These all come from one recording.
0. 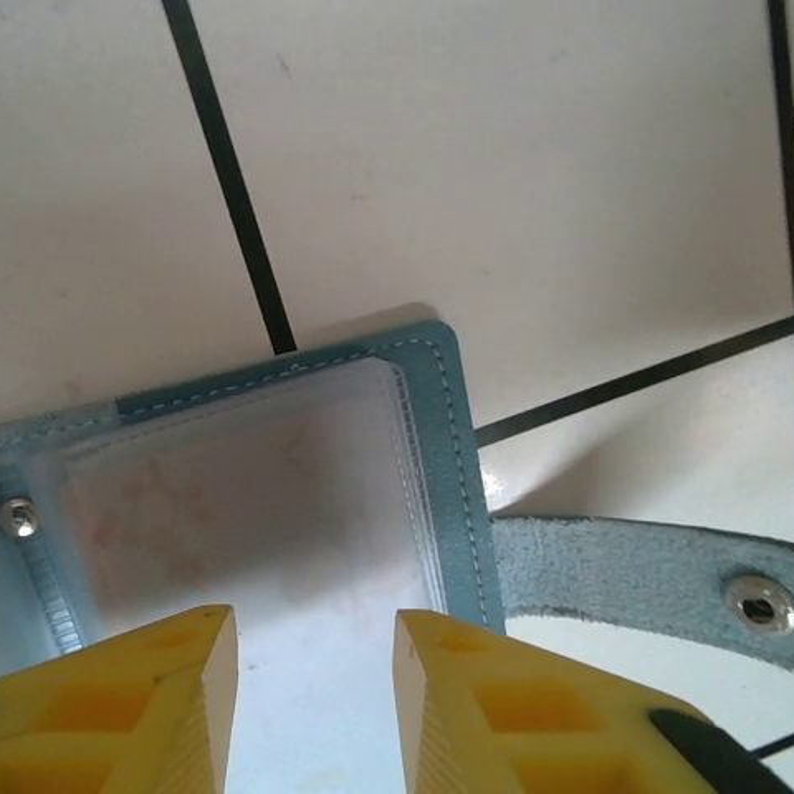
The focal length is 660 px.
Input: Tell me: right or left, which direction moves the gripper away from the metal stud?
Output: left
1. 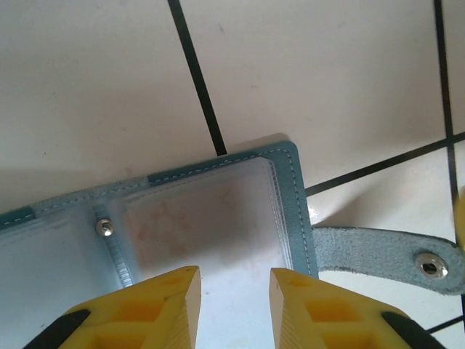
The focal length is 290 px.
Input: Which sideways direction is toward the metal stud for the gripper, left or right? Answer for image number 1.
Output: right
